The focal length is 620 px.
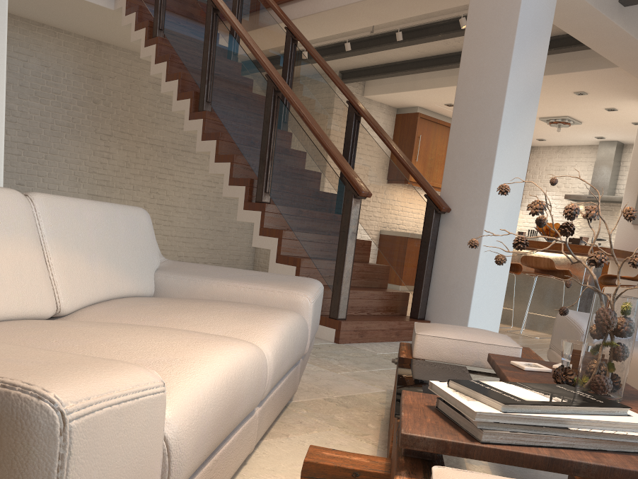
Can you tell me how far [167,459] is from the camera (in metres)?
1.04

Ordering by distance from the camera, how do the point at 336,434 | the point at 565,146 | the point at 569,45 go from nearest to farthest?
1. the point at 336,434
2. the point at 569,45
3. the point at 565,146

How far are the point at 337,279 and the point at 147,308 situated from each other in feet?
7.77

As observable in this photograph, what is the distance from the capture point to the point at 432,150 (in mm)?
10242

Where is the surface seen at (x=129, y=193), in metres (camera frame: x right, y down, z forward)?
(-2.70, -0.64, 8.96)

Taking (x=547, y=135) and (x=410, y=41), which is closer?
(x=410, y=41)

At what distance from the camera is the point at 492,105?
4.71 m

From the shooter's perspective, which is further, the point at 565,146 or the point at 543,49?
the point at 565,146

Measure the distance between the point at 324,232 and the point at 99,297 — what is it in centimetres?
251

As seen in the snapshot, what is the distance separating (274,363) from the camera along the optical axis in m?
1.85

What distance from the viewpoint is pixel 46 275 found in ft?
6.10

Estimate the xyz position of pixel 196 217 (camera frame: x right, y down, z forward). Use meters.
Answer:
(-1.89, -0.33, 9.71)

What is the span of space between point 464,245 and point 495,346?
2.51m

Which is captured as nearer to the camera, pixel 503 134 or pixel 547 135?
pixel 503 134

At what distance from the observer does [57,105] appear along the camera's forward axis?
325 inches

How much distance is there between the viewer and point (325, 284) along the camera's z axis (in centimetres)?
479

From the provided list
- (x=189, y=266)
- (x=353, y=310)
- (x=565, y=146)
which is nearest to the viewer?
(x=189, y=266)

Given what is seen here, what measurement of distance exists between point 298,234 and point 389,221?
3.01ft

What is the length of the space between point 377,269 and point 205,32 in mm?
2609

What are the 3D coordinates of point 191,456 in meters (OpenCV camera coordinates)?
(-0.24, 0.41, 1.12)

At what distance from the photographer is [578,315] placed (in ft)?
9.18

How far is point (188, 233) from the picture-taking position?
31.6 ft

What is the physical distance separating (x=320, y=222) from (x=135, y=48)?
213 inches
